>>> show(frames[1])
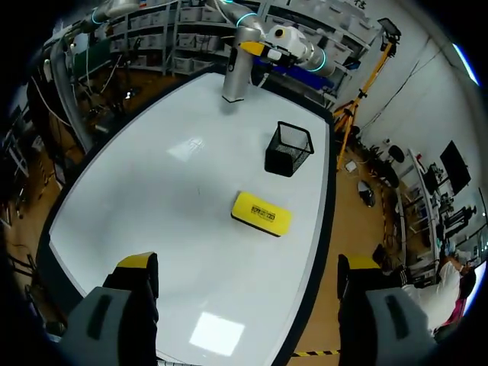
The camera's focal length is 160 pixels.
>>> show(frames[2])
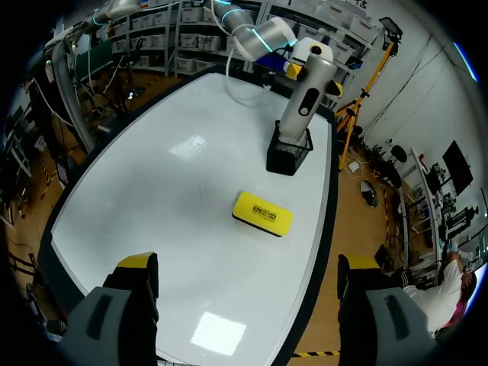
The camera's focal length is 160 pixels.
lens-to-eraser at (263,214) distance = 11.5 inches.
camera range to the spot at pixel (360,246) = 48.3 inches.
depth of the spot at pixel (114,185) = 10.5 inches.
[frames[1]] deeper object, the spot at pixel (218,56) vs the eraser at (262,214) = The spot at pixel (218,56).
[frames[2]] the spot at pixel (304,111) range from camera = 9.5 inches.
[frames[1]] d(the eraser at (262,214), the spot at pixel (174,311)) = 9.5 inches.
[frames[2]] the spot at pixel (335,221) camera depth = 51.5 inches.
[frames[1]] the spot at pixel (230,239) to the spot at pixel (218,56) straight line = 93.0 inches.
